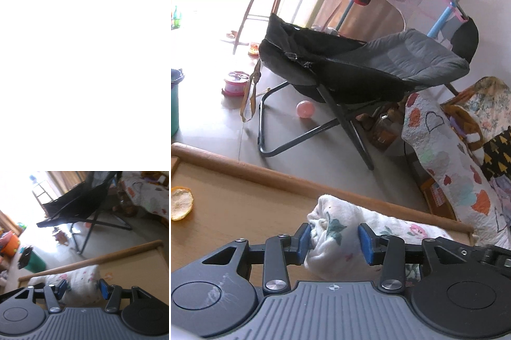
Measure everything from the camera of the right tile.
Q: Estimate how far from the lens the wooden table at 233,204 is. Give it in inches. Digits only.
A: 6.4
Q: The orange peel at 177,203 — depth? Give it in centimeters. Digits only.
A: 13.0
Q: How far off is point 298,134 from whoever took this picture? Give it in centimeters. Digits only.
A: 92.7
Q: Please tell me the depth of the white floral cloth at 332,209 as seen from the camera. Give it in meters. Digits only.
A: 0.133
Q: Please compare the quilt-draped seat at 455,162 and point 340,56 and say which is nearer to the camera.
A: quilt-draped seat at 455,162
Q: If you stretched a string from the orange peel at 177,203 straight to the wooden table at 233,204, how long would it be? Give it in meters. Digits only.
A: 0.056
